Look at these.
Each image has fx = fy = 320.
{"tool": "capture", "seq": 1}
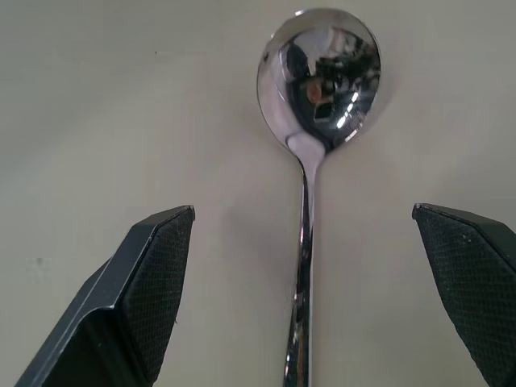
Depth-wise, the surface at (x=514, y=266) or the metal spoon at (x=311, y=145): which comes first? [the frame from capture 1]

surface at (x=514, y=266)

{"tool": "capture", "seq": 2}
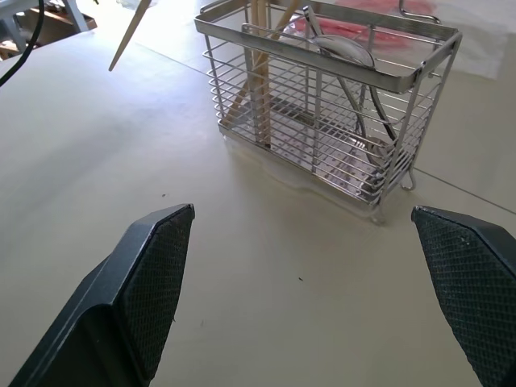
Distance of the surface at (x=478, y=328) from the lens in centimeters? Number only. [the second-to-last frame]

7.2

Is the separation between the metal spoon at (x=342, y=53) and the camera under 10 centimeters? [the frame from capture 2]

no

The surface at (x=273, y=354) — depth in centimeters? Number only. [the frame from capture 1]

10.3

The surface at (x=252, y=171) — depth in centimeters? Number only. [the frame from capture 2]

33.7

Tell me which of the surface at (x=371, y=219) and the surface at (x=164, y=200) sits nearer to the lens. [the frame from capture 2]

surface at (x=371, y=219)

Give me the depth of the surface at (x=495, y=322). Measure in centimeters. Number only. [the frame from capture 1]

6.6

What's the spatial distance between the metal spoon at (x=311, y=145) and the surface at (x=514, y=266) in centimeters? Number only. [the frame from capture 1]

7.0

